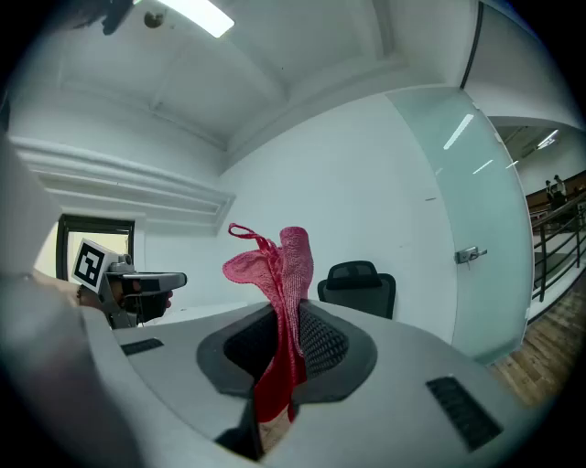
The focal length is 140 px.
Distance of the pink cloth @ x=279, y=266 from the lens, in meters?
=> 0.108 m
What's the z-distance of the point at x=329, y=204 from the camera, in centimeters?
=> 110.6 cm
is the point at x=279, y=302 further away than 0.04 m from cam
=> Yes
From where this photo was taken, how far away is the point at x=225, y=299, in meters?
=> 1.667 m
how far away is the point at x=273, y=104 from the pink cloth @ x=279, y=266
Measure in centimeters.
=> 255.4 cm
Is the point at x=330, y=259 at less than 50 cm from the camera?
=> No
